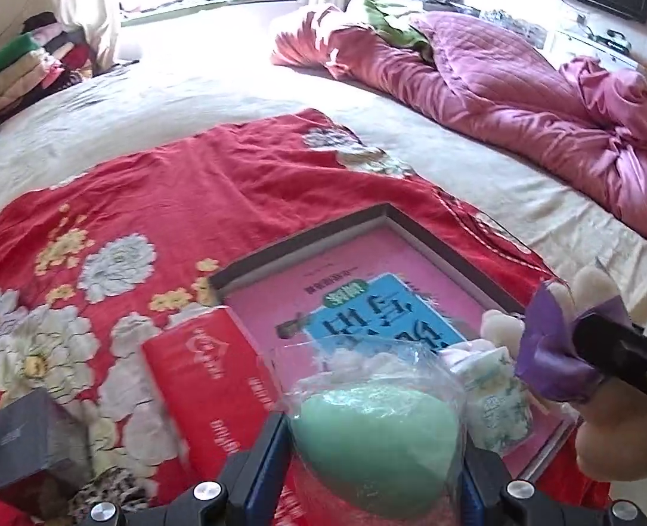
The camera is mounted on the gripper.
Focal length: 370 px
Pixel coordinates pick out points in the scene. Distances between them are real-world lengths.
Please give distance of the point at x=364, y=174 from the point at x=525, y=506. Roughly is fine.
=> ~46 cm.
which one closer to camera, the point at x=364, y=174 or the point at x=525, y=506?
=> The point at x=525, y=506.
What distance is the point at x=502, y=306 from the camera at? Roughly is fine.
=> ~33 cm.
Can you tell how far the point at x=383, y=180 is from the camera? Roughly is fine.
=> ~48 cm.
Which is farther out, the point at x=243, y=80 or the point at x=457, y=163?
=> The point at x=243, y=80.
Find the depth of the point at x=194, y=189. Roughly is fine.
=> ~50 cm.
